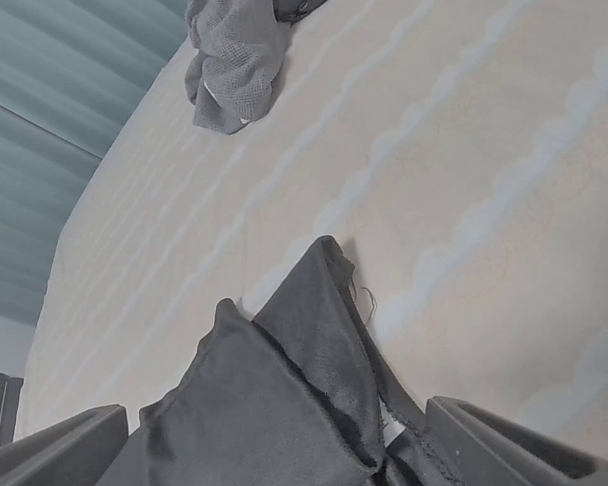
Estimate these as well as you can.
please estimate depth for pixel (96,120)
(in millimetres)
~1325 mm
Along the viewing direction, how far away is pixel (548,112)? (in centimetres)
~13.5 cm
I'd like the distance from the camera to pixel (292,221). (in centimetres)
~22.9 cm
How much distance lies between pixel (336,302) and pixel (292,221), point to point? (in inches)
~3.2 in
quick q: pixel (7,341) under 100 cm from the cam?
no
